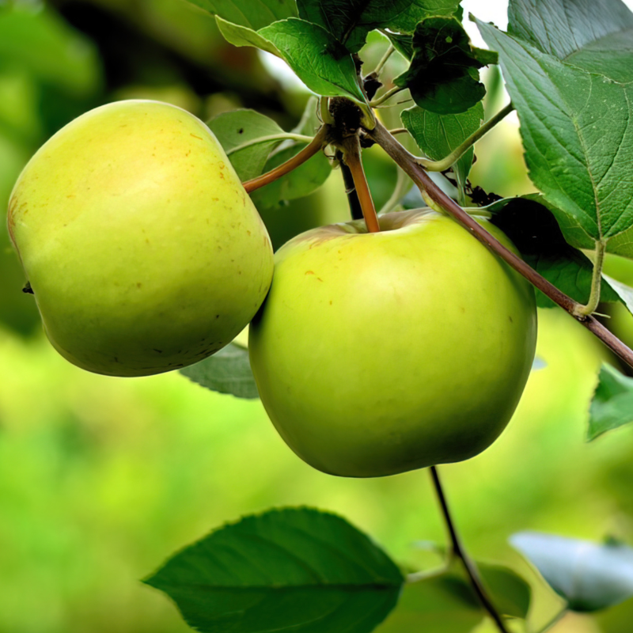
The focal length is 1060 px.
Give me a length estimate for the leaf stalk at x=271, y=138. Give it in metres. 0.027m
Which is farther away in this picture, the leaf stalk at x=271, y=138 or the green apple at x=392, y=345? the leaf stalk
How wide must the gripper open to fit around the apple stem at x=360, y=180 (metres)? 0.004m
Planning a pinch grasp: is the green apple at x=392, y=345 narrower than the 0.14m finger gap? yes
